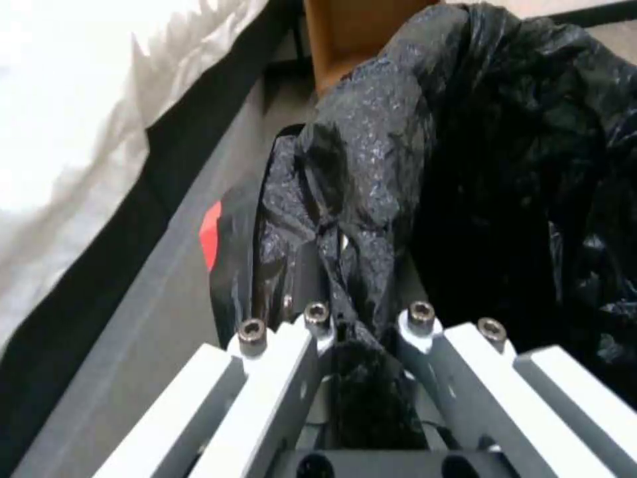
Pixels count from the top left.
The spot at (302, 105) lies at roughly 1.168 m from the camera.
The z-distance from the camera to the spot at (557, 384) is 0.070 m.
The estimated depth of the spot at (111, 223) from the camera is 0.387 m.
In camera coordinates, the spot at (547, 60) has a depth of 0.159 m.
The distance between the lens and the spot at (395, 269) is 0.101 m.
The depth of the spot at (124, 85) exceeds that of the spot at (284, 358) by 0.257 m.
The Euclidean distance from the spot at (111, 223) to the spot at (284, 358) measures 0.391 m.
